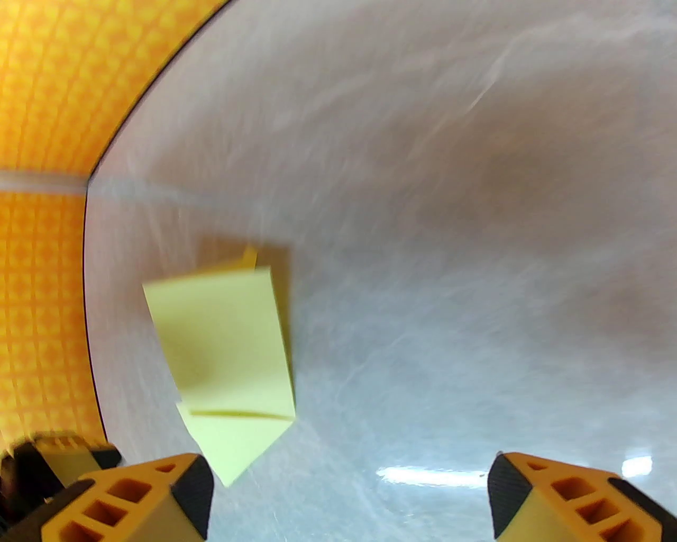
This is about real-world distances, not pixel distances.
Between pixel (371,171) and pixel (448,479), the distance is 17 cm.
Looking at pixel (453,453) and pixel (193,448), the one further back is pixel (193,448).
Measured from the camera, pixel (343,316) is 19 cm away.
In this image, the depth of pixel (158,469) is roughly 7 cm.
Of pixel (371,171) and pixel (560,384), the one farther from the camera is pixel (371,171).
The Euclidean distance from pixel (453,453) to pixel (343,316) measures 9 cm.
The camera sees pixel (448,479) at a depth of 15 cm.
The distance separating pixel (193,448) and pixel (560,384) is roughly 32 cm.
